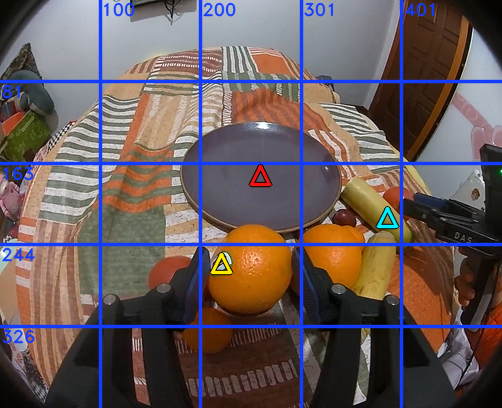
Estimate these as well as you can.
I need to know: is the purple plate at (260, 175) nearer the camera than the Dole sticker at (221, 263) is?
No
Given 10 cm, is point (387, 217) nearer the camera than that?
No
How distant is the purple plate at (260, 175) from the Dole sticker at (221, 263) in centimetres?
13.8 cm
